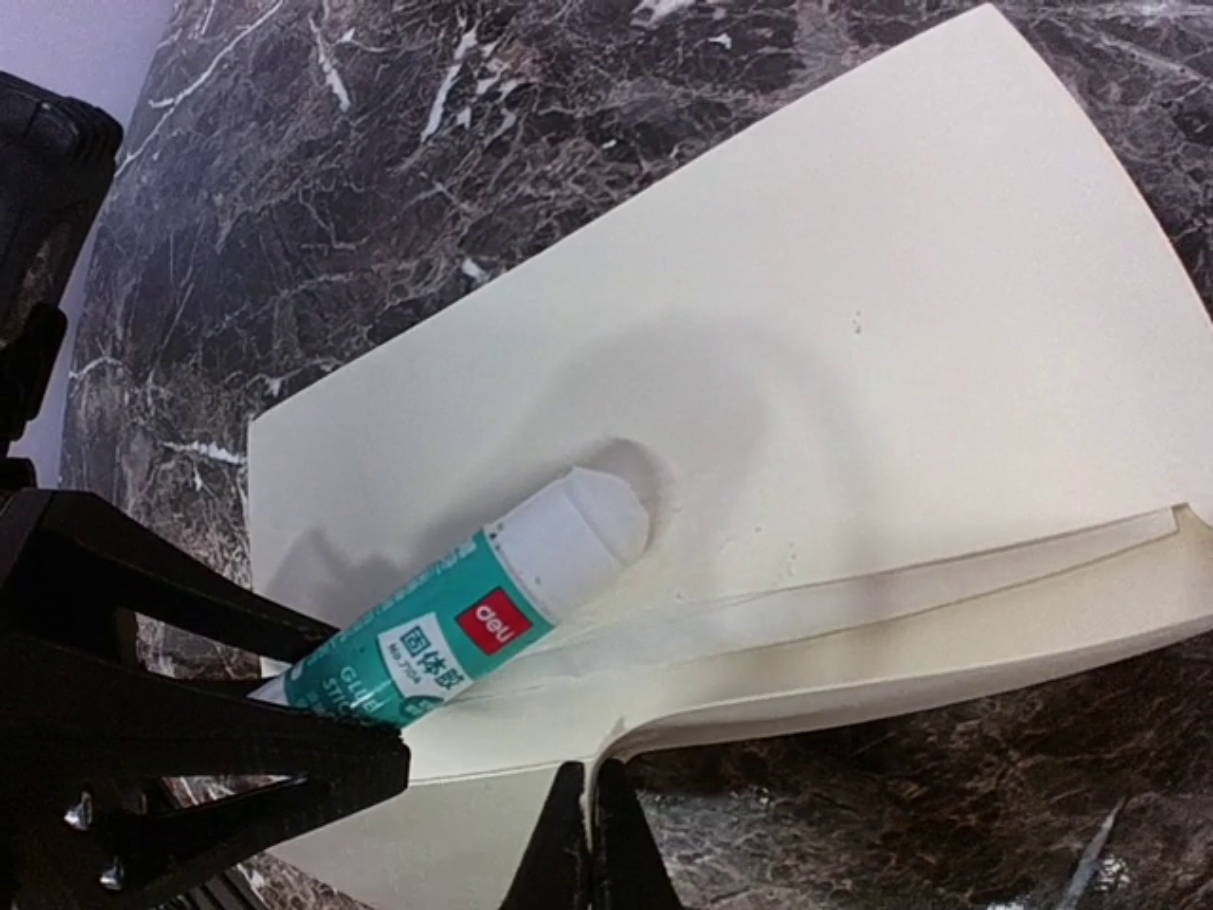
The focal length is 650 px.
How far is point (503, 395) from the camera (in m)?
0.146
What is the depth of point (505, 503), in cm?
14.2
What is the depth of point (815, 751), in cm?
10.4
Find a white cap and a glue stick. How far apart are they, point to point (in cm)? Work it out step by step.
White cap: pixel (579, 531), depth: about 11.3 cm
Glue stick: pixel (499, 592), depth: about 10.9 cm
Gap across the image: about 1.7 cm
Depth gap = 11.3 - 10.9 = 0.4 cm
Distance = sqrt(gap across the image^2 + depth gap^2) = sqrt(1.7^2 + 0.4^2) = 1.7 cm
